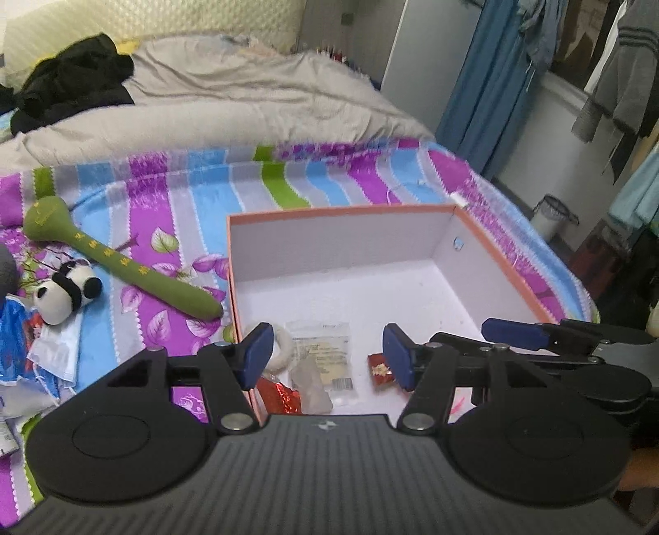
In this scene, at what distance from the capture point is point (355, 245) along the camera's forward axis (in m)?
0.430

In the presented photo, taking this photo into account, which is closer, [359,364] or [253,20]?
[359,364]

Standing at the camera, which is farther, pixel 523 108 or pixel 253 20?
pixel 523 108

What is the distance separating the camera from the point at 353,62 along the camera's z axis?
1.766m

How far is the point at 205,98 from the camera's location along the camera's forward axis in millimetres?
716

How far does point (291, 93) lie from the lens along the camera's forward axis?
76.6cm

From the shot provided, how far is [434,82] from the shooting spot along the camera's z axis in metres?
1.816

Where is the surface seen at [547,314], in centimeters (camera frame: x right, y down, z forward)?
(26.5, 6.7, 30.1)

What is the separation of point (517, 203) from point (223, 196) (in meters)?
2.142

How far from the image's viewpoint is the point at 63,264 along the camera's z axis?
0.313 metres

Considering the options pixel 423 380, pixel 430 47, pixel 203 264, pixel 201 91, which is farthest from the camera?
pixel 430 47

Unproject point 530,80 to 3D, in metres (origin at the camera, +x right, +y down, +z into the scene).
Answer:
(1.203, -1.065, 1.314)

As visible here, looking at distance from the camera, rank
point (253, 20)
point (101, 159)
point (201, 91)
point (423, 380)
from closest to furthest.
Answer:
1. point (423, 380)
2. point (101, 159)
3. point (201, 91)
4. point (253, 20)

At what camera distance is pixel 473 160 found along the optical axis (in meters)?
2.014

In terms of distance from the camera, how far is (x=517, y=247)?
1.911 ft

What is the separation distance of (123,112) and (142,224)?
335 mm

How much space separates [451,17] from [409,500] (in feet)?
7.433

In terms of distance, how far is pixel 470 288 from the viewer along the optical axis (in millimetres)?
431

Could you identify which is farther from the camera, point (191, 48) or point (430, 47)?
point (430, 47)

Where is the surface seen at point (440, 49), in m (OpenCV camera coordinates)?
(0.741, -1.397, 1.607)

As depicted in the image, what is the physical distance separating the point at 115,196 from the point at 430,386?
1.857 feet

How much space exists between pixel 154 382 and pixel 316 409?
0.263 m

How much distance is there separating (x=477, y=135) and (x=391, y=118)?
1517 mm
